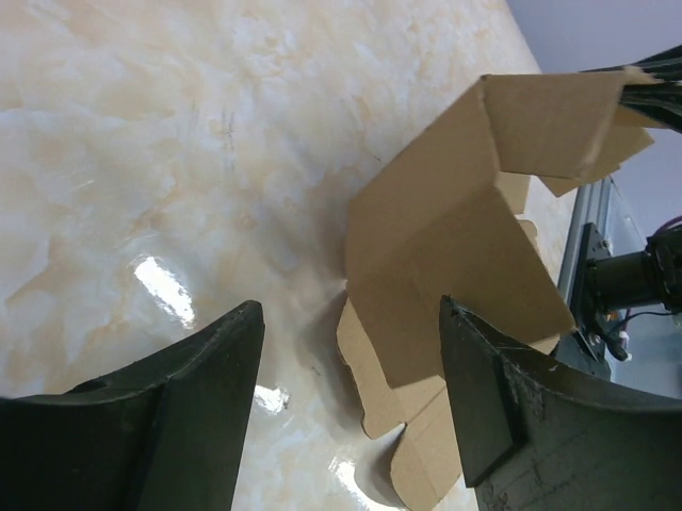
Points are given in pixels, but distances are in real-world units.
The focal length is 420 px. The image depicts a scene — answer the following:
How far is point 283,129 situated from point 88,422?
0.21 meters

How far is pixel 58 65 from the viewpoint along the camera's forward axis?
0.16 m

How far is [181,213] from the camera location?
0.18 m

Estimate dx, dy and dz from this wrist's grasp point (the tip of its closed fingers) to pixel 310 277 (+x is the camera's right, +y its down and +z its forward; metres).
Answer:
(-0.020, -0.008, 0.075)

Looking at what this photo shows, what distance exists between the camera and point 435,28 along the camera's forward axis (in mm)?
399

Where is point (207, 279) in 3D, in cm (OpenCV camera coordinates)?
(-6.2, 1.0, 18.4)

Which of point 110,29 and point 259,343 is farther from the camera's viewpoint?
point 110,29

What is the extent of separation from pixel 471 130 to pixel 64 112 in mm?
156

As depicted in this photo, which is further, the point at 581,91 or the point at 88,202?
the point at 88,202

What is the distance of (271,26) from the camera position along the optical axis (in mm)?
249

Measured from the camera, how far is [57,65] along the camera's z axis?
0.16 meters

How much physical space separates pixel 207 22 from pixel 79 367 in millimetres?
179

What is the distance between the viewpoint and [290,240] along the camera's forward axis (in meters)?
0.22

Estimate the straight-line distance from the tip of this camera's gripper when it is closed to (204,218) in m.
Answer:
0.09

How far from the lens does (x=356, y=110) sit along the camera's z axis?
285mm

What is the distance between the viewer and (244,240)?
202 millimetres

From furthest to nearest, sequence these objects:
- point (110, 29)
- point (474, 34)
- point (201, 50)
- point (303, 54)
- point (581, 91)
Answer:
1. point (474, 34)
2. point (303, 54)
3. point (201, 50)
4. point (110, 29)
5. point (581, 91)

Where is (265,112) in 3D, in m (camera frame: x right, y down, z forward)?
(-0.045, -0.080, 0.230)

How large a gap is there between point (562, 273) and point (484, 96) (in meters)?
0.38

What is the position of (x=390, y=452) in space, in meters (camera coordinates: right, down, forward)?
(0.025, 0.110, 0.232)

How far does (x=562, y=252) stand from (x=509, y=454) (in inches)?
18.12

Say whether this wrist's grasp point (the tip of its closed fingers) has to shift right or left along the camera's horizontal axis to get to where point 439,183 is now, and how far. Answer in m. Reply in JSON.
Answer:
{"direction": "right", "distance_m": 0.034}

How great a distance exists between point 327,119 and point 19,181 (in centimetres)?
16.8

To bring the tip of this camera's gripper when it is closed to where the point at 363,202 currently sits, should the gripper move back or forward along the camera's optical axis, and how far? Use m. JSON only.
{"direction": "forward", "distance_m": 0.058}

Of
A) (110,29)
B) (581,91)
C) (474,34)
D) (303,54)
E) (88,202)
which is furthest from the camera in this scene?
(474,34)

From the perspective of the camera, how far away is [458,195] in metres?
0.14
